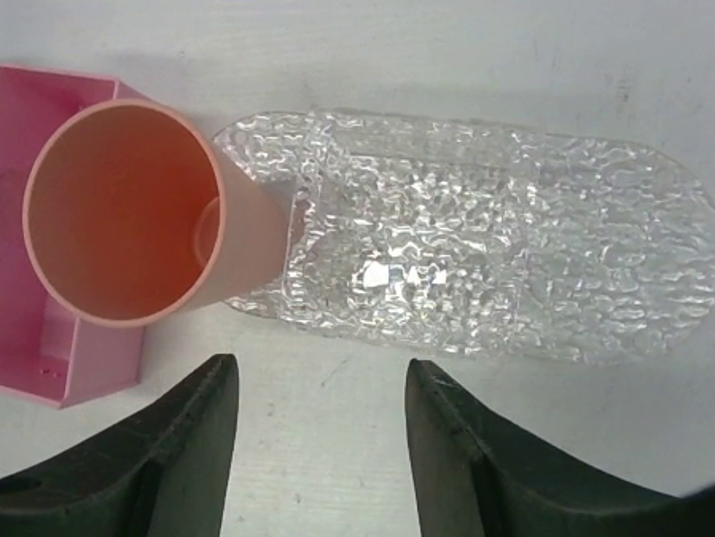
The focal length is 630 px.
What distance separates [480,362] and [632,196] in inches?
4.53

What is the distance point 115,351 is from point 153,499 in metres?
0.283

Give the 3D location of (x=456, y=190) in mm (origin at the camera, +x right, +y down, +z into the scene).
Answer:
(53, -42, 342)

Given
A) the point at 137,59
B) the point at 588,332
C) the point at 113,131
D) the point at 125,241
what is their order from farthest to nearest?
1. the point at 137,59
2. the point at 588,332
3. the point at 125,241
4. the point at 113,131

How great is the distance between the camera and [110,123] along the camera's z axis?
0.248 metres

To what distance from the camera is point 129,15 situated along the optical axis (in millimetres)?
382

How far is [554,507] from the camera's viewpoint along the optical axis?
0.198ft

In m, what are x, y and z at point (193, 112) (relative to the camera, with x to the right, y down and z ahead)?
(-0.098, -0.093, 0.373)

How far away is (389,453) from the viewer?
343mm

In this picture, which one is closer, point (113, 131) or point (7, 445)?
point (113, 131)

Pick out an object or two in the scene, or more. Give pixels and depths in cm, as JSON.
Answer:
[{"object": "orange cup", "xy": [128, 233], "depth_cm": 30.3}]

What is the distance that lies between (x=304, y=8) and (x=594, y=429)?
280 mm

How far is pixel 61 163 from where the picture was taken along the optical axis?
25.1 centimetres

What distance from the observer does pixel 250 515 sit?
0.356m

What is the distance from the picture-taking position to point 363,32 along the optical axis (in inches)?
14.00

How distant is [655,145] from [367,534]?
0.257m

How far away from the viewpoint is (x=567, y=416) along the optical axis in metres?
0.327

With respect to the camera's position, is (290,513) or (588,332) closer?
(588,332)
